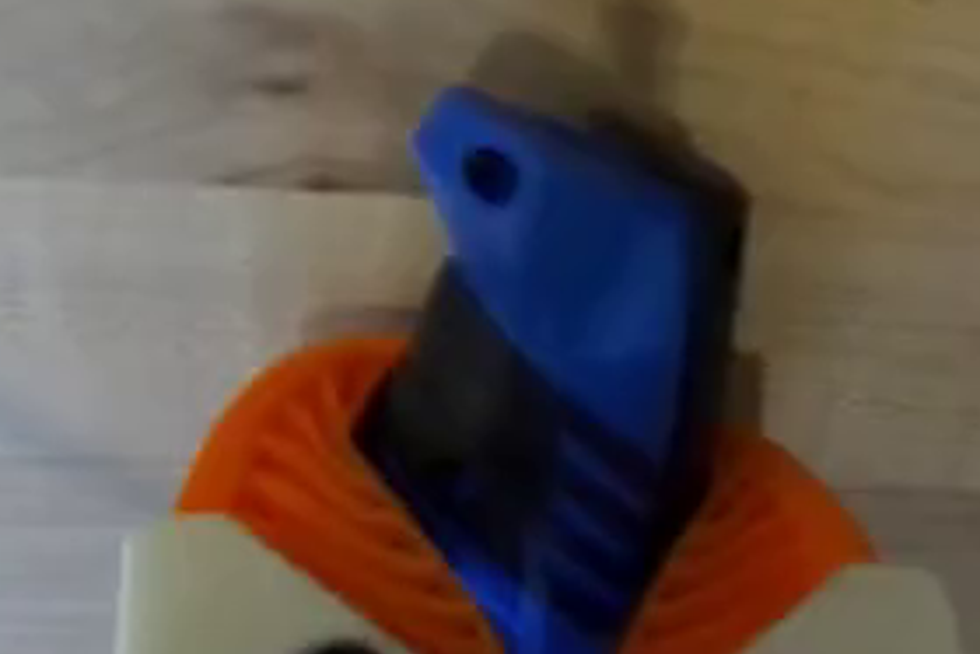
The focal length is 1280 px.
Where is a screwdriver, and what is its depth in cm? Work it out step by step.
Pixel: (586, 309)
Edge pixels: (363, 428), (706, 492)
Size in the image = √((706 - 363)² + (492 - 428)²) = 349 px
True size ≈ 4.9 cm
Depth = focal length · true size / size in the image = 1280 · 4.9 / 349 = 18.0 cm
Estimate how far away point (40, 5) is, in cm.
17.5
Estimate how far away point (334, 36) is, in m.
0.178
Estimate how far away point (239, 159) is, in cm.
18.4
